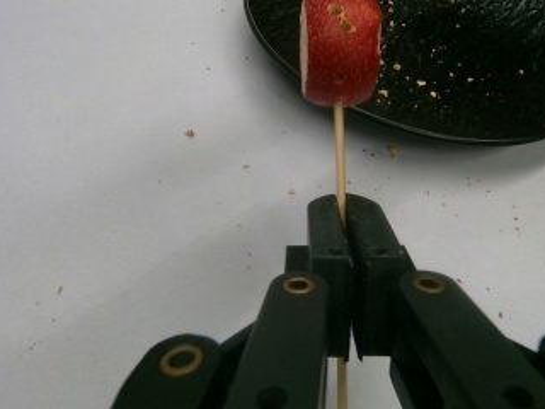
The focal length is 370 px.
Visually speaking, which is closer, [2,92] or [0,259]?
[0,259]

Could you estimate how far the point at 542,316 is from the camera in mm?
136

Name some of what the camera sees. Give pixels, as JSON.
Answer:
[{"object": "thin wooden skewer", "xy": [338, 149]}]

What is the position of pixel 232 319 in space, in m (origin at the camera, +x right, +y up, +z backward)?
(-0.014, -0.041, -0.132)

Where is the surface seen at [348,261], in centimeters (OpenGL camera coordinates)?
(1.6, -1.2, -7.6)

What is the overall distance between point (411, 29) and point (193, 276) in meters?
0.195

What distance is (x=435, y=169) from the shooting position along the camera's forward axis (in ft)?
0.570

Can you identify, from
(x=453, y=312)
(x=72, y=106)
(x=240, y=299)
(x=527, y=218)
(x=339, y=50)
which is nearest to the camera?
(x=453, y=312)

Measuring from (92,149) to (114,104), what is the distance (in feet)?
0.092

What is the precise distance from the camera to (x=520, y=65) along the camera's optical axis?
0.205 metres

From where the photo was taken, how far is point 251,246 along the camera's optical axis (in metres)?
0.147

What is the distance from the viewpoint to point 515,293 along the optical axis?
0.141 m

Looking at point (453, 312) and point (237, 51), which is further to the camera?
point (237, 51)

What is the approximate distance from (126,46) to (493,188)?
8.06 inches

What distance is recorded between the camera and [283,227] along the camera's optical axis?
15.2 centimetres

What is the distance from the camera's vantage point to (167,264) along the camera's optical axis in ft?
0.465

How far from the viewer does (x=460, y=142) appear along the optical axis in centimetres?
15.4

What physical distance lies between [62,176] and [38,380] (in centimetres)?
8.0
